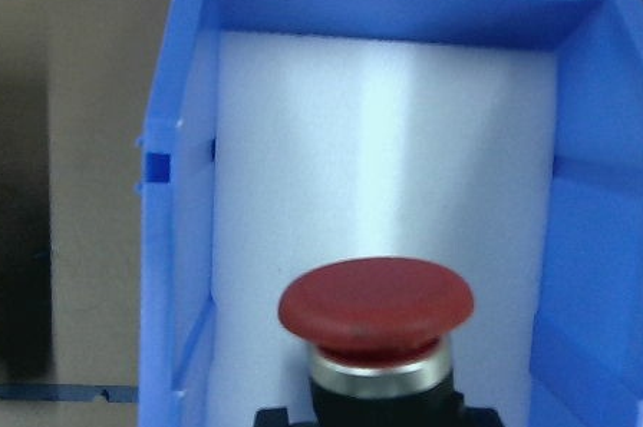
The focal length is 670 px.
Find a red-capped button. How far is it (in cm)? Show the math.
Pixel: (376, 311)
Edges: (280, 318), (472, 303)
Apparent size = sqrt((472 - 280)**2 + (318 - 303)**2) = 193 px
True size ~ 4.3 cm
Distance from the camera = focal length * true size / apparent size = 670 * 4.3 / 193 = 14.9 cm
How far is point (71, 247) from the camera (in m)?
0.367
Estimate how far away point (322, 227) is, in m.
0.341
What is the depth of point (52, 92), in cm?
35.6
